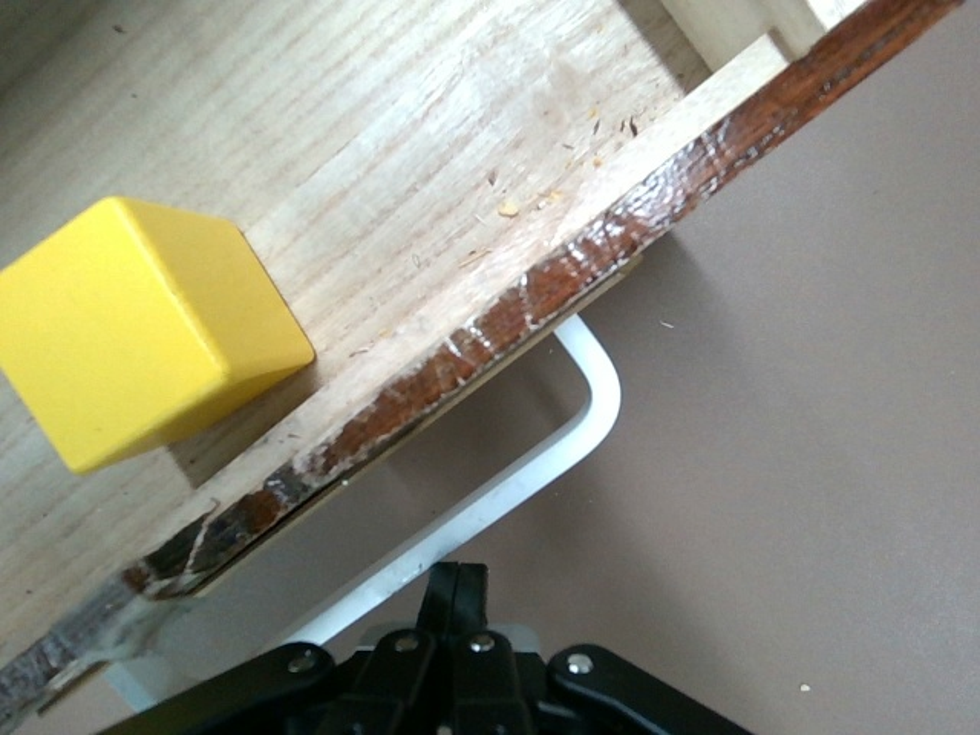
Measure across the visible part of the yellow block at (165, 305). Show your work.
Actual size ≈ 6.8 cm
Opposite edges: (21, 396), (252, 251)
Apparent size = √((252 - 21)² + (396 - 251)²) = 273 px
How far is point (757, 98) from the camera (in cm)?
10.1
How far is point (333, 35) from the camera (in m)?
0.171
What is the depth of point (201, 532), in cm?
12.8
